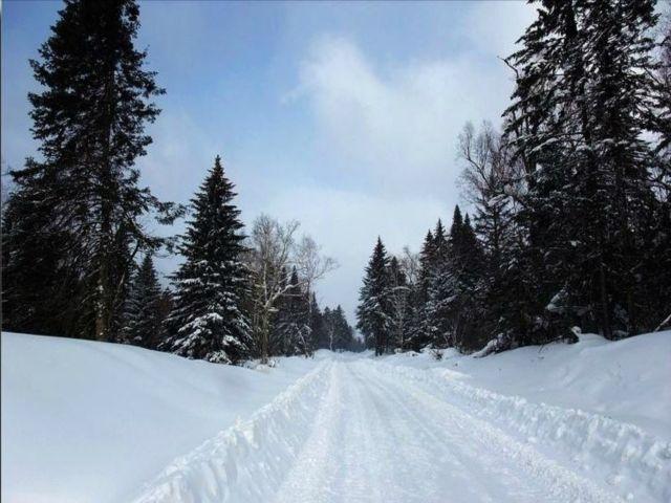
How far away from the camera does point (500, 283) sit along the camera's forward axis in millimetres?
17125

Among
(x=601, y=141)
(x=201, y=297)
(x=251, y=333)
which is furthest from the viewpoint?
(x=251, y=333)

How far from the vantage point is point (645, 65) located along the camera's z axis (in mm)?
10703

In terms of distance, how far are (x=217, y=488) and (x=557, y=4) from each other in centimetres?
1768

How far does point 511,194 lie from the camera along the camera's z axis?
1502 centimetres

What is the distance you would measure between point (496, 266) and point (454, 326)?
15311 mm

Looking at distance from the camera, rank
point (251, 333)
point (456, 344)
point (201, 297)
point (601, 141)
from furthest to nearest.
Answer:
1. point (456, 344)
2. point (251, 333)
3. point (201, 297)
4. point (601, 141)

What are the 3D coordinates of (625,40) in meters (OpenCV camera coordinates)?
(7.77, -5.66, 11.00)

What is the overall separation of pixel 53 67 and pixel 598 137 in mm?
16785

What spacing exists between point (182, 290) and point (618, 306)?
19.2 meters

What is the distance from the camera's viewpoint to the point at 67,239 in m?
12.2

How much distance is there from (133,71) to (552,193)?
14491 millimetres

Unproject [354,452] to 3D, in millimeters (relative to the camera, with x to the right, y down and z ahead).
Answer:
(322, 3338, 6824)

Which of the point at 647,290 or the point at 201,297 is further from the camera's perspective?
the point at 201,297

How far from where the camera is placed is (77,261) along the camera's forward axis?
40.4 ft

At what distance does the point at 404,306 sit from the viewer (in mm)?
47000

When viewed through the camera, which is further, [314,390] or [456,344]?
[456,344]

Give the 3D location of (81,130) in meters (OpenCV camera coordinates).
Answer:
(-8.06, -3.84, 13.02)

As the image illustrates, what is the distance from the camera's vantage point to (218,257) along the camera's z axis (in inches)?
880

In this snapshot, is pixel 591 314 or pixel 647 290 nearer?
pixel 647 290

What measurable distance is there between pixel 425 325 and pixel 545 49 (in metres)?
32.4

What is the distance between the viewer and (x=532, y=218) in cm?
1436

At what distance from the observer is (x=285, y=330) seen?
176 ft
